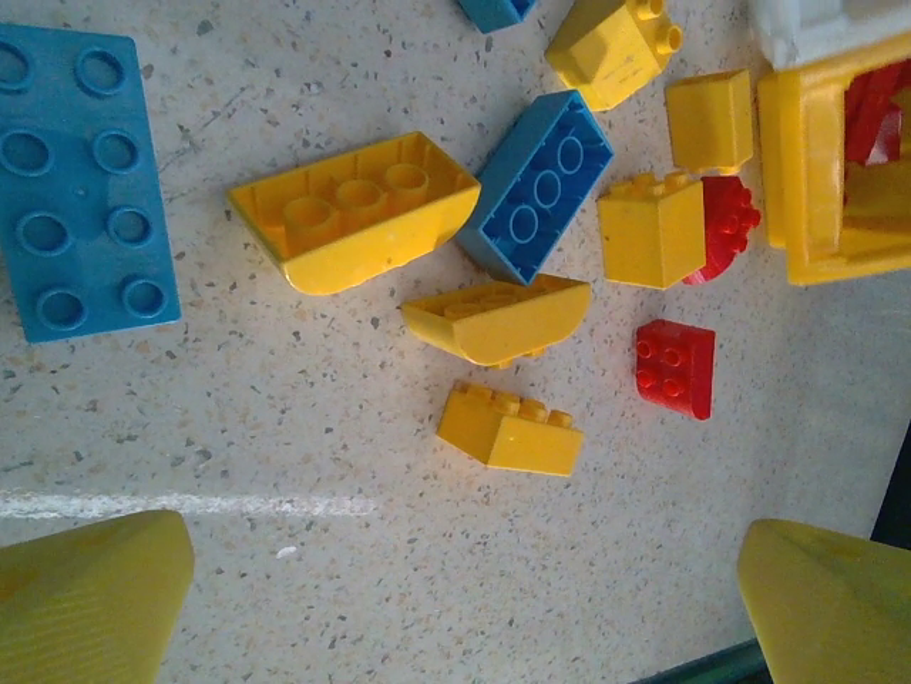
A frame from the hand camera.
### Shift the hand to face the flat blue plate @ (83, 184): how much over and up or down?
82 mm to the left, then 49 mm up

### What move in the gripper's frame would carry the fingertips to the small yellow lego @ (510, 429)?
16 mm to the right, then 44 mm down, then 94 mm forward

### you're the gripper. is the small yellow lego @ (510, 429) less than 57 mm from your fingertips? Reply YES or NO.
NO

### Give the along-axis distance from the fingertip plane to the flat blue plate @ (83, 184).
51 mm

